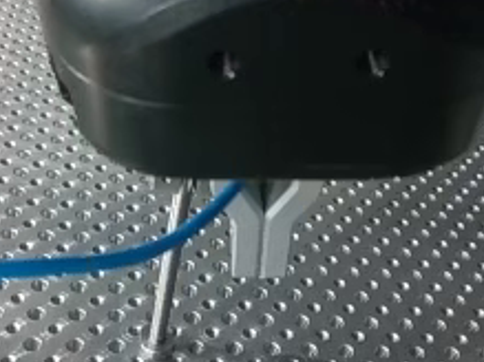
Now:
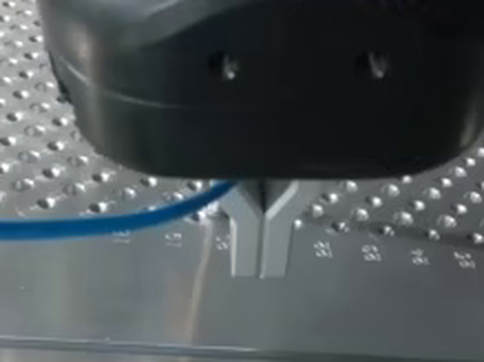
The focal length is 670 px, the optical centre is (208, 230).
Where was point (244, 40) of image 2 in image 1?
on the gripper
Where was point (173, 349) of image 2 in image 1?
out of view
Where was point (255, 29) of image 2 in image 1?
on the gripper
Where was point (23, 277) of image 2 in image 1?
out of view
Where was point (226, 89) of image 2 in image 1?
on the gripper
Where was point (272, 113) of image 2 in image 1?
on the gripper
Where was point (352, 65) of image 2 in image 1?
on the gripper
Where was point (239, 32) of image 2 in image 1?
on the gripper
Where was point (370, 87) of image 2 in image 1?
on the gripper
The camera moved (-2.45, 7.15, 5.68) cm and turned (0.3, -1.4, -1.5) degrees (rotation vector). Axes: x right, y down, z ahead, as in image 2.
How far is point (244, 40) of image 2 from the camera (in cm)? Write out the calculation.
In image 1: it moves with the camera, so can't triangulate
Estimated depth ≈ 7.5 cm
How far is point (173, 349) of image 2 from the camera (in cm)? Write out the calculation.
In image 1: out of view, so can't triangulate
Estimated depth ≈ 21.5 cm
